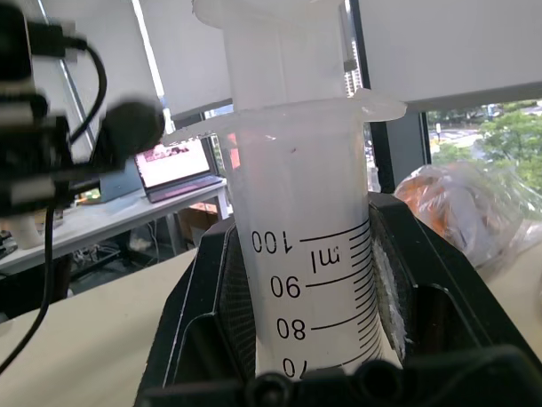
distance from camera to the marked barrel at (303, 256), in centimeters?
7.5
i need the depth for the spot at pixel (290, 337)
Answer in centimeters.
8.1
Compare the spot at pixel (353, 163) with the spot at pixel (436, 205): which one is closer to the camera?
spot at pixel (353, 163)
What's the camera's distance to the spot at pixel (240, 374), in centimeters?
6.6
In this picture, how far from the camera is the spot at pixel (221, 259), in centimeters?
7.6
